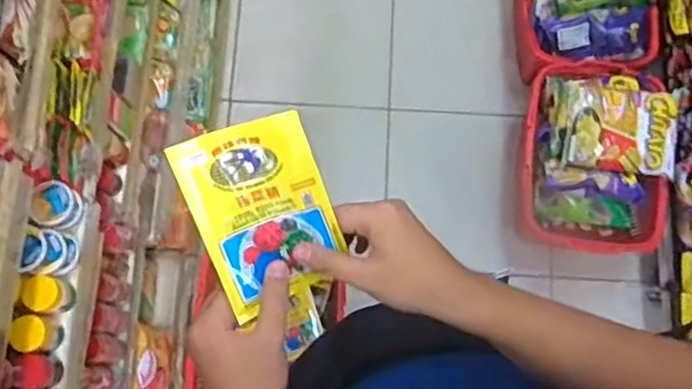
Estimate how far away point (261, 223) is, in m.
0.465
